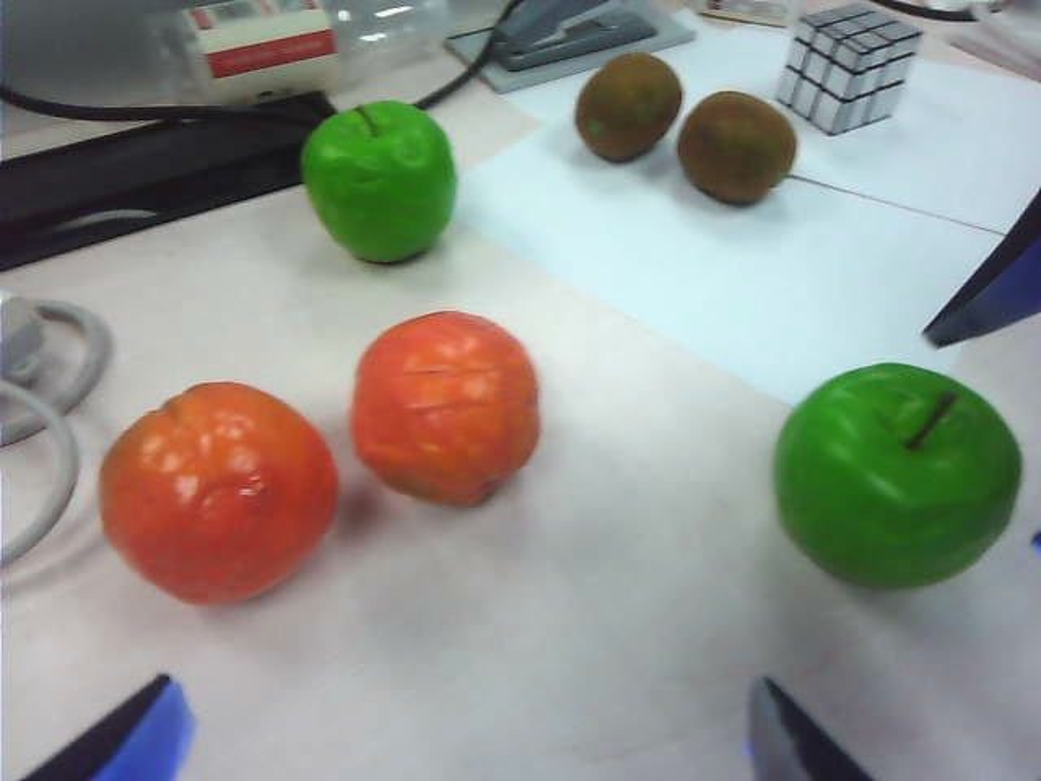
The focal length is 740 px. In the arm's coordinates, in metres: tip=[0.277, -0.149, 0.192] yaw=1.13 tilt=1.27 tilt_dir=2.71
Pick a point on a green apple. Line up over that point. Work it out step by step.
Green apple: pixel (895, 462)
Spot straight below the gripper: below the picture
Gap right in the picture ≈ 0.124 m
Gap up in the picture ≈ 0.118 m
Picture right, in the arm's axes = (cos(yaw), sin(yaw)) = (cos(1.13), sin(1.13)) = (0.427, 0.904)
Picture up, in the arm's axes = (-sin(yaw), cos(yaw)) = (-0.904, 0.427)
Move = gap right * picture right + gap up * picture up = 0.124 * (0.427, 0.904) + 0.118 * (-0.904, 0.427) = (-0.054, 0.162) m
New position = tip + move = (0.277, -0.149) + (-0.054, 0.162) = (0.223, 0.013) m
Distance to move = sqrt((-0.054)^2 + 0.162^2) = 0.171 m
Lined up to begin with (within 0.02 m)? 0.171 >= 0.02, so no
